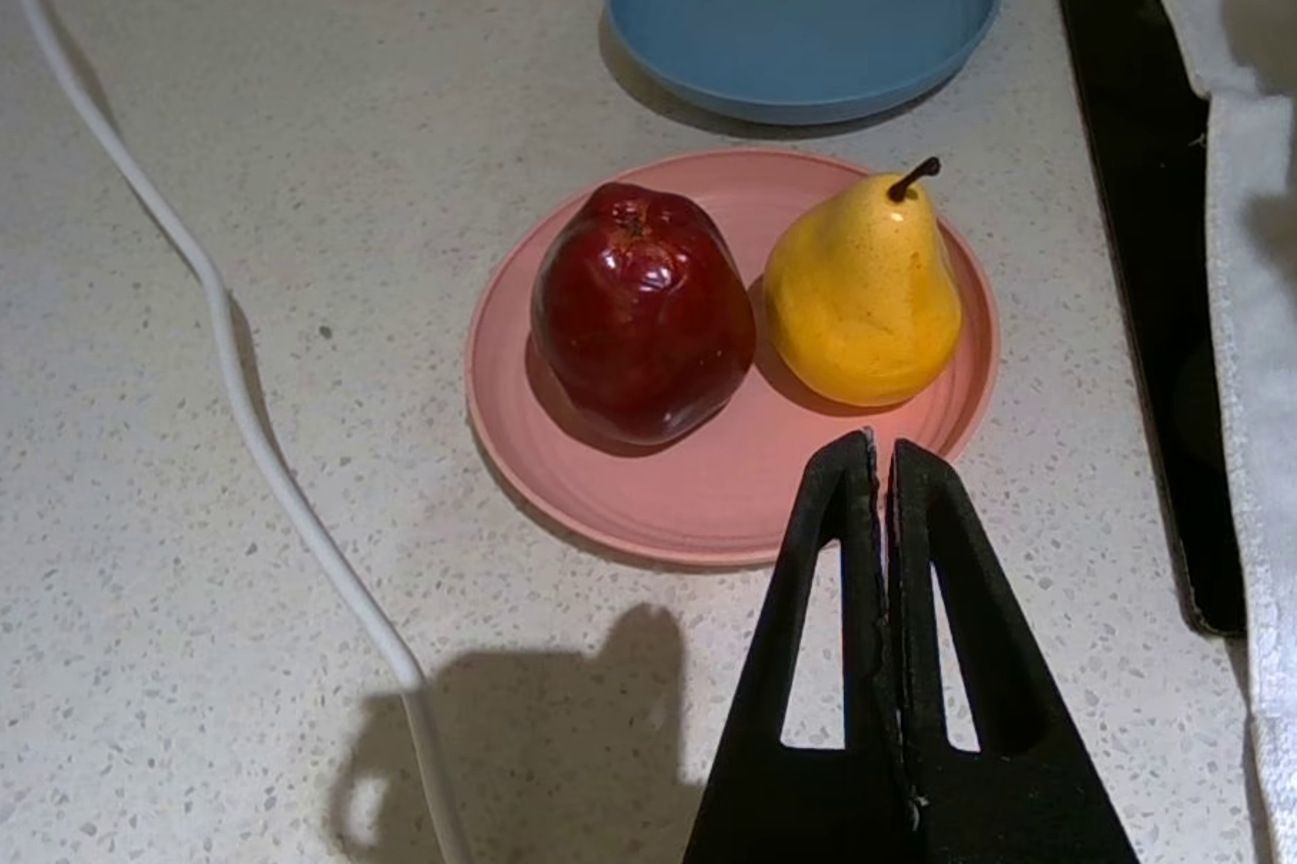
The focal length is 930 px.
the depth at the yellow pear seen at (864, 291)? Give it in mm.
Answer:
314 mm
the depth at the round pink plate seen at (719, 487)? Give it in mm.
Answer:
334 mm
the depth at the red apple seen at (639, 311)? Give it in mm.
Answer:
282 mm
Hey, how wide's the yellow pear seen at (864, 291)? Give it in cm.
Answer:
6.8 cm
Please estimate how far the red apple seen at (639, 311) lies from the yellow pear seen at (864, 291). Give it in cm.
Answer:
7.9 cm
